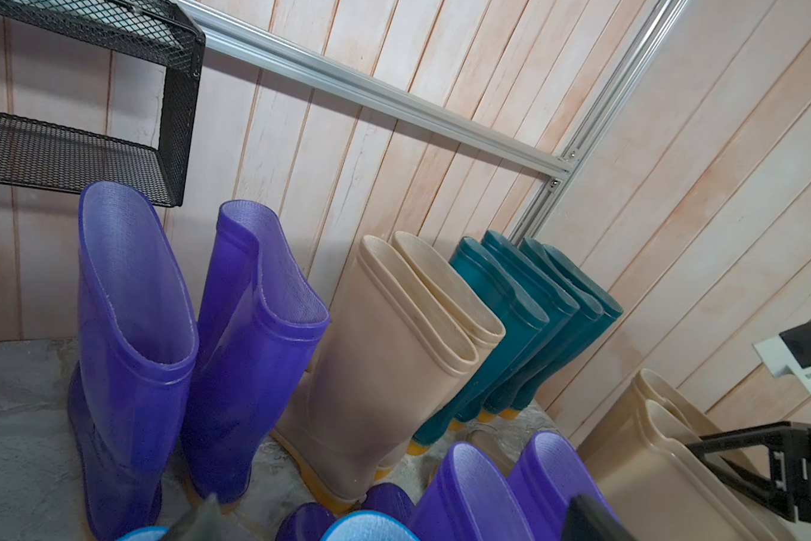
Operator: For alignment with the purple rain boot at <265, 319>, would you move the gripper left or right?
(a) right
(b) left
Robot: (b)
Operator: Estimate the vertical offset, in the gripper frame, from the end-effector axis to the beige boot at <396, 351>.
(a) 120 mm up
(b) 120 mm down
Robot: (b)
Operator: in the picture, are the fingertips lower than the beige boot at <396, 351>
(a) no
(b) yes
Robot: (b)
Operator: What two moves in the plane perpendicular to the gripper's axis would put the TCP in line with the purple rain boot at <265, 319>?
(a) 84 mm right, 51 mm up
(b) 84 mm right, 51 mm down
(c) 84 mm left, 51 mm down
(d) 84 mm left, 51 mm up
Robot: (c)
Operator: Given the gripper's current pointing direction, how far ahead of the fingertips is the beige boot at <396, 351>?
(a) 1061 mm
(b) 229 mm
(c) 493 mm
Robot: (b)
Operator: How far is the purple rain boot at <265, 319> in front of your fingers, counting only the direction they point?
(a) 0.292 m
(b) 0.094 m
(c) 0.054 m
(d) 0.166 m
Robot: (d)
